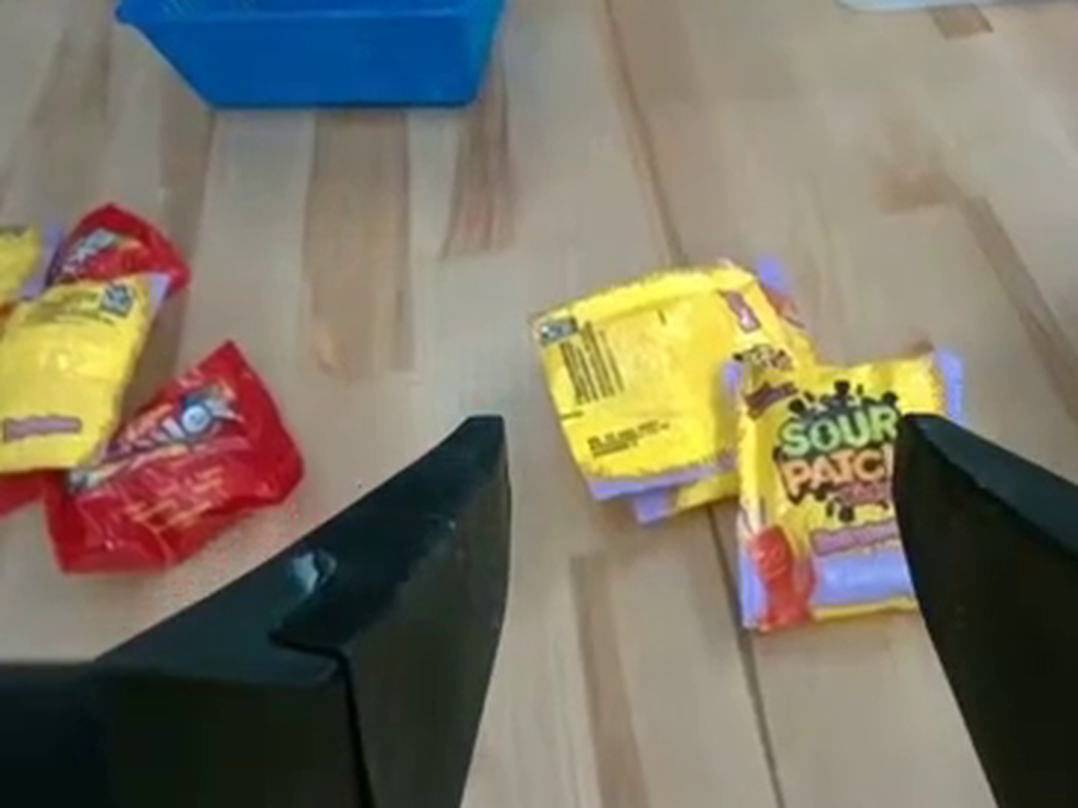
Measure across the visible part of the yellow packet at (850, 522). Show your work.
True size ≈ 7.1 cm
Edge pixels: (847, 367), (852, 611)
Size in pixels = √((852 − 847)² + (611 − 367)²) = 244 px
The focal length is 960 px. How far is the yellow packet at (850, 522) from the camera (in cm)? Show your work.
Distance = focal length × true size ÷ size in pixels = 960 × 7.1 ÷ 244 = 27.9 cm
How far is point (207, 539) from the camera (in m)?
0.297
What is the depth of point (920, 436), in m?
0.104
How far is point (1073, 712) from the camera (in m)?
0.075
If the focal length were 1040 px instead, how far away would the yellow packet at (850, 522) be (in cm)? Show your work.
Distance = focal length × true size ÷ size in pixels = 1040 × 7.1 ÷ 244 = 30.3 cm
